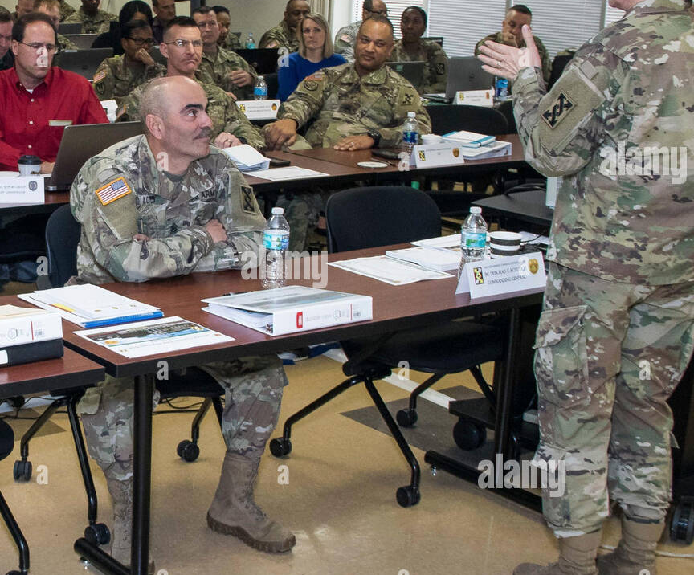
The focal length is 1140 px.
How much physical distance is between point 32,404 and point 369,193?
1.51 metres

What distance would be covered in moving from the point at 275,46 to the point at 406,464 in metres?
5.86

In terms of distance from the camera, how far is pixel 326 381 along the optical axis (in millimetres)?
4786

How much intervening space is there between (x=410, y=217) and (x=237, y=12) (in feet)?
28.6

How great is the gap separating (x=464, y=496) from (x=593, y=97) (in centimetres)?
160

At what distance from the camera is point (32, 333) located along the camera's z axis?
8.27ft

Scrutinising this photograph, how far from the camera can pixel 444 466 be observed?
399cm

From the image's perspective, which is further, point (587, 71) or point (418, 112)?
point (418, 112)

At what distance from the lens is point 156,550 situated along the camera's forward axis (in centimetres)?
330

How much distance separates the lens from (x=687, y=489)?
11.8ft

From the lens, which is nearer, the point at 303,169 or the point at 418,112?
the point at 303,169

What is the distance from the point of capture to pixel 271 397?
332cm

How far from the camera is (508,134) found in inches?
269

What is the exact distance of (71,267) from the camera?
3620mm

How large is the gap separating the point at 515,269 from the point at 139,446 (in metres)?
1.25

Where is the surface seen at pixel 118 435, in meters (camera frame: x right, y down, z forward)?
(-0.63, 0.41, 3.11)

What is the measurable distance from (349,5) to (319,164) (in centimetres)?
707

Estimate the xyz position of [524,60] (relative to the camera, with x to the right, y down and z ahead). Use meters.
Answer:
(0.45, -0.58, 2.95)

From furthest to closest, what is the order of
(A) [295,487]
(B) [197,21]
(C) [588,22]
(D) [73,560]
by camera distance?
(C) [588,22]
(B) [197,21]
(A) [295,487]
(D) [73,560]

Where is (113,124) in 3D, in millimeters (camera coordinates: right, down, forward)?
(-910, -635, 4396)

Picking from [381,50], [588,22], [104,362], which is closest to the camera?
[104,362]

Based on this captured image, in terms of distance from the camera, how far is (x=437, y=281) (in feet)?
11.4

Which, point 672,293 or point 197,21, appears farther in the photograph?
point 197,21
